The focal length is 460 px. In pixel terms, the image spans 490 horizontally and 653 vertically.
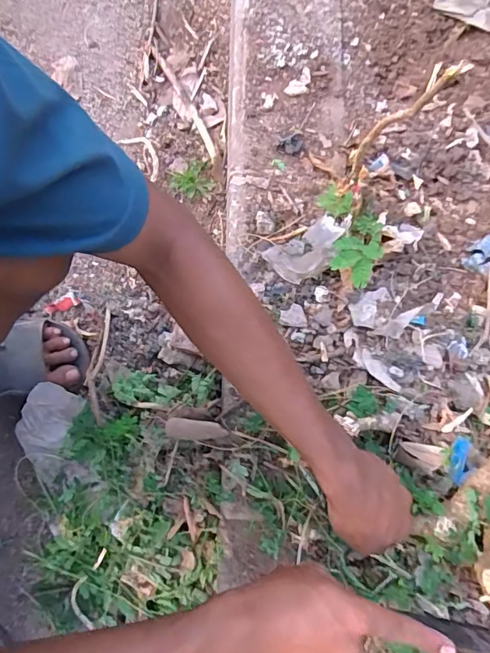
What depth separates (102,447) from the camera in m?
0.577

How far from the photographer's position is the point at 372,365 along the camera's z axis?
52.8 cm

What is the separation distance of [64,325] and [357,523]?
44.1 cm

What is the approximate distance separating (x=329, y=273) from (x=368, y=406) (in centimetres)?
16.0

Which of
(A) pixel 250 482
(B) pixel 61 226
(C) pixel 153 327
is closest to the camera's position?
(B) pixel 61 226

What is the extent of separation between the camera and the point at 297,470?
510 millimetres

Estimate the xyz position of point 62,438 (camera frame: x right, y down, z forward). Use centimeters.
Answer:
(-23.3, 14.2, 57.8)

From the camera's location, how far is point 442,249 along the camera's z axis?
582mm

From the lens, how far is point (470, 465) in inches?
20.42

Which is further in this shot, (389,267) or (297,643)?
(389,267)

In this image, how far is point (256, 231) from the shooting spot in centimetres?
57.1

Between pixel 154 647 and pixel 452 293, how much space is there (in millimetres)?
476

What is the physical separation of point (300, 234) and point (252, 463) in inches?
10.80

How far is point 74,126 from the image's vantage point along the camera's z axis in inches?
10.21

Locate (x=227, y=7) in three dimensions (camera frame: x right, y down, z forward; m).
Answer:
(-0.030, -0.547, 0.761)

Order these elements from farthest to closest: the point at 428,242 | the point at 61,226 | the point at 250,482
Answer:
the point at 428,242 > the point at 250,482 > the point at 61,226

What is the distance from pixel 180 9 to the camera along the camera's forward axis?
76.5 cm

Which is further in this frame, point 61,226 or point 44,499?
point 44,499

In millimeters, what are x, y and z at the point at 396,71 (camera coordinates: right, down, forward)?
(214, -365, 659)

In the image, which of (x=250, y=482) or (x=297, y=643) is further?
(x=250, y=482)

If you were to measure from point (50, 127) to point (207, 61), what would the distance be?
60.5cm

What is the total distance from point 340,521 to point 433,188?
0.424 metres

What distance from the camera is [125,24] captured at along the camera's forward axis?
746 millimetres
